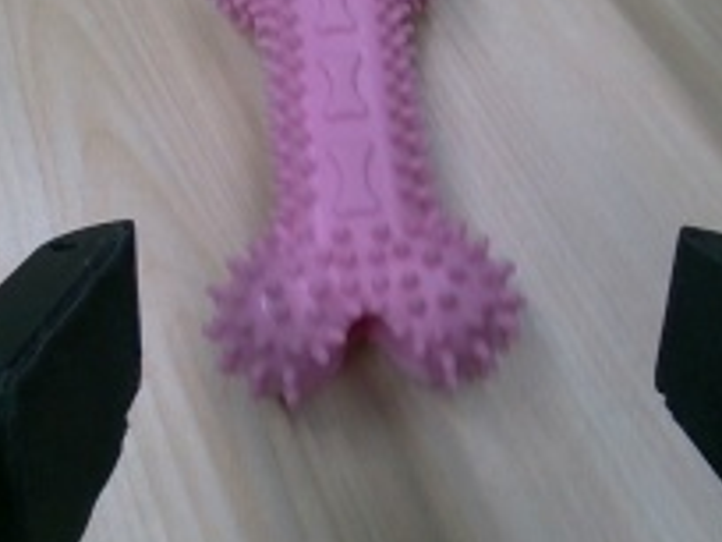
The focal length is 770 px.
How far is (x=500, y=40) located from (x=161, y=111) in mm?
85

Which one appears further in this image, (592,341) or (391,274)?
(592,341)

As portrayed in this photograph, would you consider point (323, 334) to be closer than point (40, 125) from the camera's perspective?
Yes

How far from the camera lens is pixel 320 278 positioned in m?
0.140

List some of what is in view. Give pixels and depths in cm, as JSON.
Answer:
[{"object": "toy", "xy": [348, 122], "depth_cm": 15.0}]

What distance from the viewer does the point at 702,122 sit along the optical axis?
0.181 m

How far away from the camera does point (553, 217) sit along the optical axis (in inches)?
6.84

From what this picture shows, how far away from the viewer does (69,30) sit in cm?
18.9

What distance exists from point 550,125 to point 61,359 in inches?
5.39

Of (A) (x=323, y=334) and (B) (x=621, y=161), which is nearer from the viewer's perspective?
(A) (x=323, y=334)

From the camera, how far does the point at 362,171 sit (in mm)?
147

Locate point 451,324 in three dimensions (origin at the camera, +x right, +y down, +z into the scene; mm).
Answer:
(16, 9, 138)

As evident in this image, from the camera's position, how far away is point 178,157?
17.8 cm

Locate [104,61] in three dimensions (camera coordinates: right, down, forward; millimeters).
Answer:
(-64, -52, 186)

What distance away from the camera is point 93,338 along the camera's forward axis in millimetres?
82

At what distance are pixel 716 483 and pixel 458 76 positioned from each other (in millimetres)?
104

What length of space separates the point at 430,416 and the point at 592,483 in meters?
0.034

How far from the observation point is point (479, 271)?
5.54 inches
